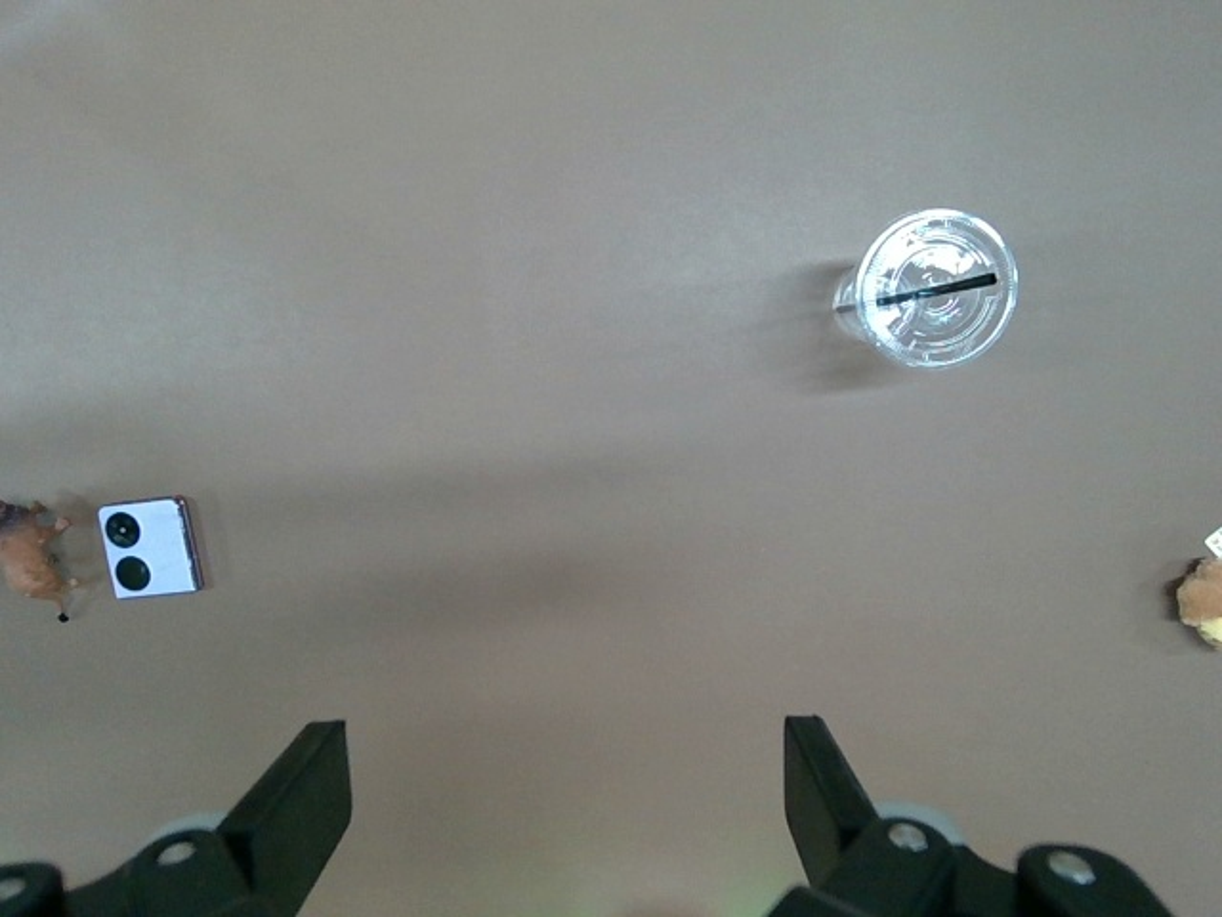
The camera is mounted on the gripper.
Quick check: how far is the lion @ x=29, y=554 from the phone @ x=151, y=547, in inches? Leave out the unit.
4
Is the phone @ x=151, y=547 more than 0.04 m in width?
yes
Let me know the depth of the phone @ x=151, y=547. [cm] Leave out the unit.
64
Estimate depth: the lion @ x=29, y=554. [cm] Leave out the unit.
62
